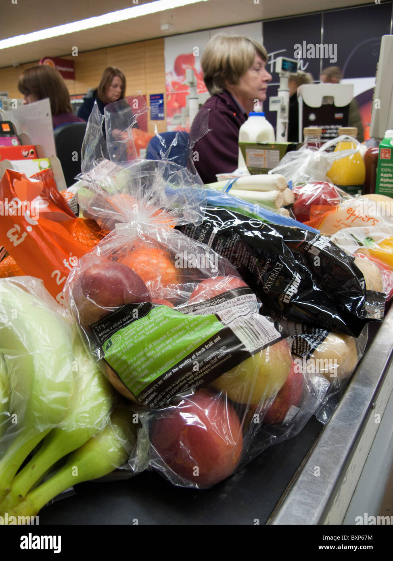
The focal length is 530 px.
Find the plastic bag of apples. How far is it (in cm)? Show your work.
Position in the image: (179, 329)
Opposite edges: (103, 163), (242, 461)
Size in pixels = sqrt((242 - 103)**2 + (461 - 163)**2) = 329 px
Real size ~ 34.6 cm
Depth = focal length * real size / size in pixels = 530 * 34.6 / 329 = 55.7 cm
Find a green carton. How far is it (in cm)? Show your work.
Position in the image: (264, 155)
Opposite edges: (244, 159), (301, 145)
Size in pixels = sqrt((301 - 244)**2 + (159 - 145)**2) = 59 px
Real size ~ 12.6 cm
Depth = focal length * real size / size in pixels = 530 * 12.6 / 59 = 113.2 cm
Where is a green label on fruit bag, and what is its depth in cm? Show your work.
Position in the image: (180, 343)
Opposite edges: (101, 356), (274, 326)
Size in pixels = sqrt((274 - 101)**2 + (356 - 326)**2) = 176 px
Real size ~ 17.7 cm
Depth = focal length * real size / size in pixels = 530 * 17.7 / 176 = 53.3 cm
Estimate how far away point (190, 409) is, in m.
0.530
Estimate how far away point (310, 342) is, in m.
0.634
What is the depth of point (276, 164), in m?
1.150
